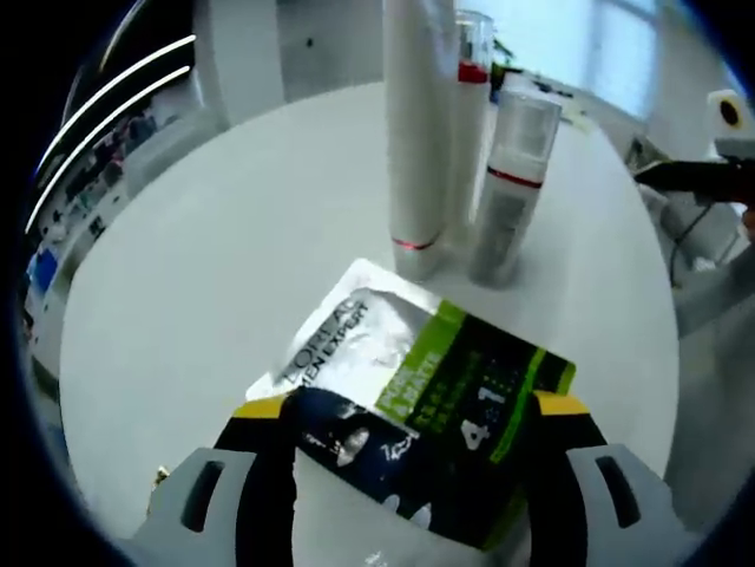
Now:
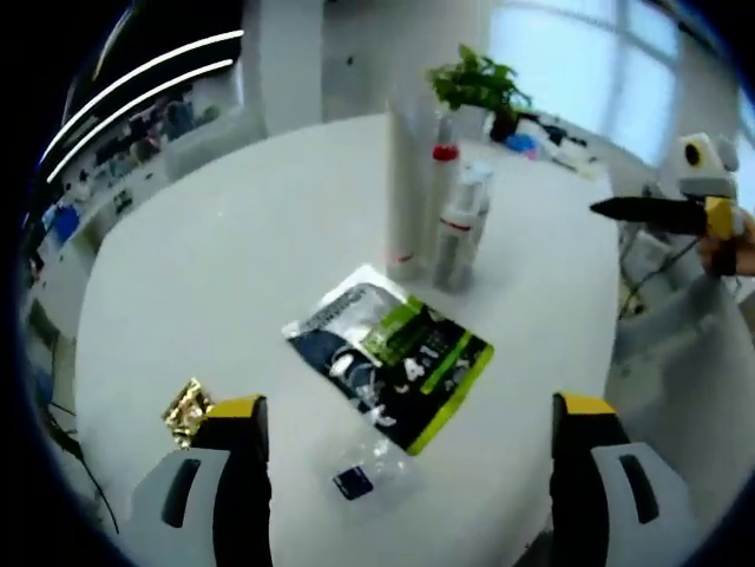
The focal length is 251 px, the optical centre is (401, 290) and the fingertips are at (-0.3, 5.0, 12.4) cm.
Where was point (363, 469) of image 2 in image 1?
out of view
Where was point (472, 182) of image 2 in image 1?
[543, 105]
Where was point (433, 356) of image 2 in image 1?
[498, 401]
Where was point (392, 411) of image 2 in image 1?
[450, 503]
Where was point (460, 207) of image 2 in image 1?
[526, 147]
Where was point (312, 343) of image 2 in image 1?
[299, 411]
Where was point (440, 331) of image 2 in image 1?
[500, 359]
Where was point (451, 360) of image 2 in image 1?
[523, 400]
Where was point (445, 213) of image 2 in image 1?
[500, 160]
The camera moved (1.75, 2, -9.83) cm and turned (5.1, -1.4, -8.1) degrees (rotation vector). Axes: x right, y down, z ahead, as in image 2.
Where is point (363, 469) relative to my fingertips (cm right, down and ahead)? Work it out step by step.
Same point in image 1: out of view, so can't triangulate
Estimated depth ≈ 14.3 cm
Right of the camera ≈ -2.7 cm
Down from the camera ≈ 12.6 cm
Offset = (right, down, depth) - fingertips = (-2.7, 12.6, 14.3) - (-0.3, 5.0, 12.4) = (-2.4, 7.6, 1.9) cm
If I closed now, would that point be between the fingertips? no
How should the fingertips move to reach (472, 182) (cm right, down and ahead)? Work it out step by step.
Same point in image 1: (543, 105)
Lens distortion: too large to triangulate
Estimated depth ≈ 17.7 cm
Right of the camera ≈ 5.5 cm
Down from the camera ≈ -8.4 cm
Offset = (right, down, depth) - fingertips = (5.5, -8.4, 17.7) - (-0.3, 5.0, 12.4) = (5.8, -13.4, 5.3) cm
If I closed now, would that point be between the fingertips? no
